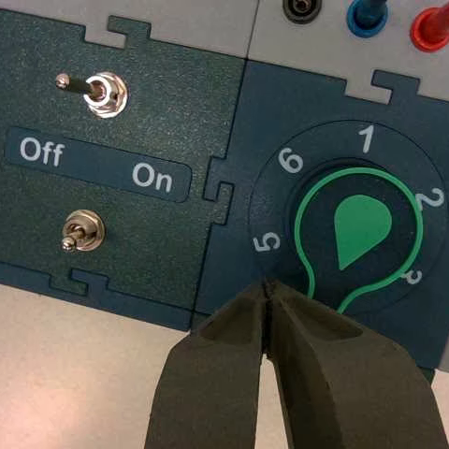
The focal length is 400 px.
Edge to edge, how wide is the knob at (362, 231)?
41 mm
Compute the depth of the knob at (362, 231) in camera coordinates.
129 mm
